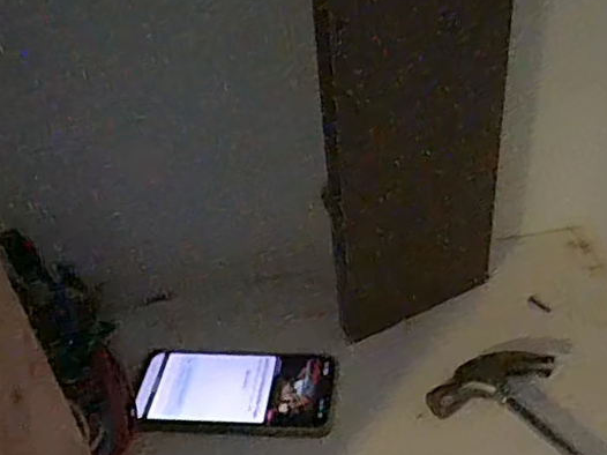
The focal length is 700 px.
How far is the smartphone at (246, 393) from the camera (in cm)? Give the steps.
Opposite edges: (135, 391), (334, 397)
Physical size parallel to the image plane: about 16.1 cm
Size in pixels = sqrt((334 - 135)^2 + (397 - 391)^2) = 199 px
Distance from the camera = focal length * physical size / size in pixels = 700 * 16.1 / 199 = 56.6 cm
